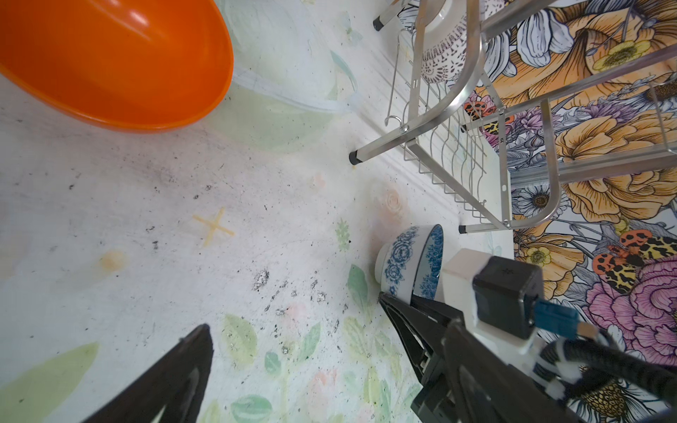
whats the distance to the black-and-white lattice bowl @ (439, 48) from the gripper fingers
337 millimetres.
